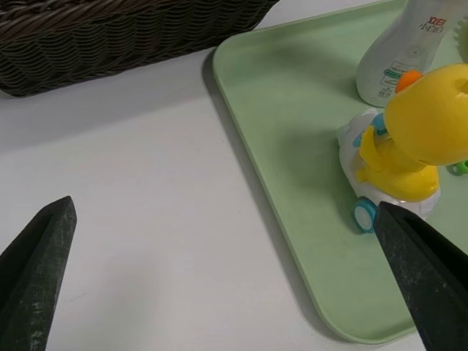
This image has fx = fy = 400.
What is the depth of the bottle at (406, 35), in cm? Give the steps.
True size ≈ 3.8 cm
Edges: (391, 23), (434, 57)
Apparent size = √((434 − 391)² + (57 − 23)²) = 55 px
Distance from the camera = focal length × true size / apparent size = 400 × 3.8 / 55 = 27.6 cm
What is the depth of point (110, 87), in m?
0.340
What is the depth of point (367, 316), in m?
0.270
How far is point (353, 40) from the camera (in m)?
0.361
